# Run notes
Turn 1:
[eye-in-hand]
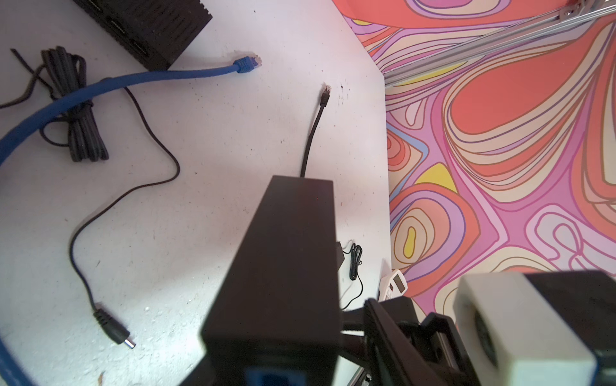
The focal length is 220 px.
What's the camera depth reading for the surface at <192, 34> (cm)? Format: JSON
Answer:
{"value_cm": 17.6}
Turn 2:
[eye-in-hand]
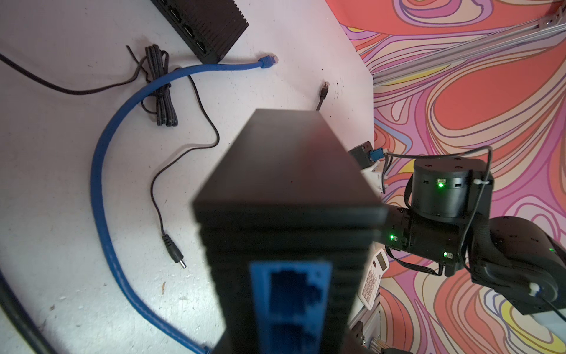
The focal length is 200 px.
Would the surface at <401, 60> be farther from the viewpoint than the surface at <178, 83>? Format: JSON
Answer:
{"value": true}
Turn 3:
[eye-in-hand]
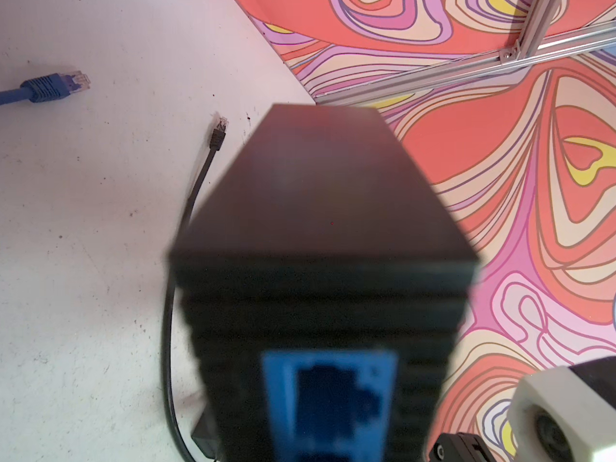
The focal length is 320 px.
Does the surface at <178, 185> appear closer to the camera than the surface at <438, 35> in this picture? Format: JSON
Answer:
{"value": true}
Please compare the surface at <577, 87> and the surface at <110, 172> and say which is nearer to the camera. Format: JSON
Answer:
{"value": "surface at <110, 172>"}
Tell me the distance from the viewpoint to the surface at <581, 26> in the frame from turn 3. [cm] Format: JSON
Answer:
{"value_cm": 58.2}
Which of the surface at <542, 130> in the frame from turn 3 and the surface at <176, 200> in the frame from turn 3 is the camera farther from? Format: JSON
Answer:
{"value": "surface at <542, 130> in the frame from turn 3"}
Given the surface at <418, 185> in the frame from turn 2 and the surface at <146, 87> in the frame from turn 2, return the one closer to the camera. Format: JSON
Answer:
{"value": "surface at <146, 87> in the frame from turn 2"}
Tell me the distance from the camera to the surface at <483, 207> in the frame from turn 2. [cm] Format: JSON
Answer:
{"value_cm": 22.0}
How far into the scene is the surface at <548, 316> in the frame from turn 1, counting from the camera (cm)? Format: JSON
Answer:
{"value_cm": 6.7}
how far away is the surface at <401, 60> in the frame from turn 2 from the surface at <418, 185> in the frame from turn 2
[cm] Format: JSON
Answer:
{"value_cm": 63.6}
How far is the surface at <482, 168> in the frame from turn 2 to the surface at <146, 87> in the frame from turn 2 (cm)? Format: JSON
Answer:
{"value_cm": 33.4}
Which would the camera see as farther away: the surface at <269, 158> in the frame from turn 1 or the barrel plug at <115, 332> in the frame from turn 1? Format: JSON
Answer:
{"value": "surface at <269, 158> in the frame from turn 1"}
